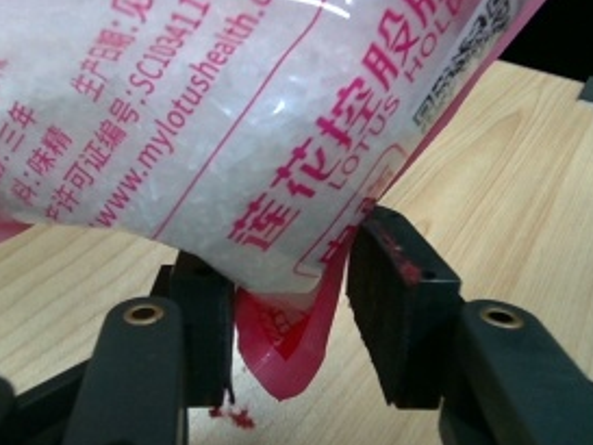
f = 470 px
Of the two, pixel (120, 124) and pixel (550, 287), which one is farther back?
pixel (550, 287)
How far is pixel (494, 315) from where the picture was taken in cm? Just the number.
7.5
In this image, is pixel (294, 443) over 7 cm away from the camera? Yes or no?
yes
depth from camera for pixel (578, 231)
In cm, please. Just the number.
22.3
